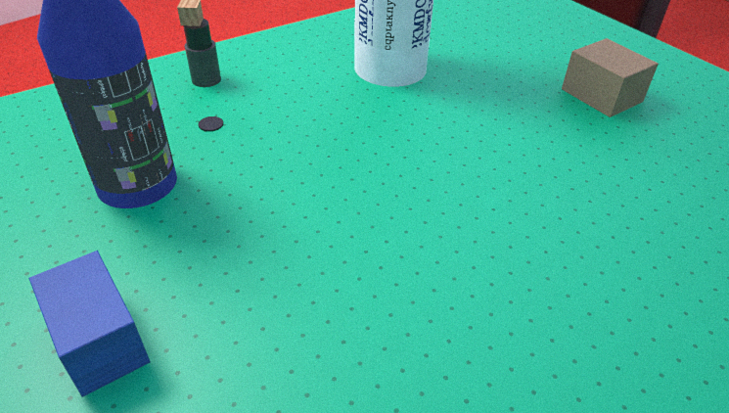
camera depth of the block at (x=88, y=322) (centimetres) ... 31
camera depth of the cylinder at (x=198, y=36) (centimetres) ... 53
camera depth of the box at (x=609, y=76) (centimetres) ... 53
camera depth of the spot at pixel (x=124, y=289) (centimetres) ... 38
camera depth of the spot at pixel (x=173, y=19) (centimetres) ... 253
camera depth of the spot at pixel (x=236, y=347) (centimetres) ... 35
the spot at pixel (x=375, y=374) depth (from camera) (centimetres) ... 34
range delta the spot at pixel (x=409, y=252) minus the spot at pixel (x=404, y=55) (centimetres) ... -15
